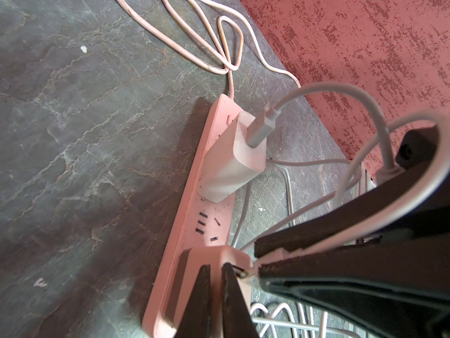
The vertical direction in the image that takes the gripper away from the white USB plug at 272,258 is down.
The white charger at 233,163 is the target; the vertical direction the white USB plug at 272,258 needs to travel in the image is up.
Direction to move the gripper sideways, away from the white USB plug at 272,258: left.
toward the white USB plug at 272,258, the camera-relative depth direction for the pink power strip at 205,208: closer
In image coordinates, the white charger at 233,163 lies on the following side of the gripper: right.
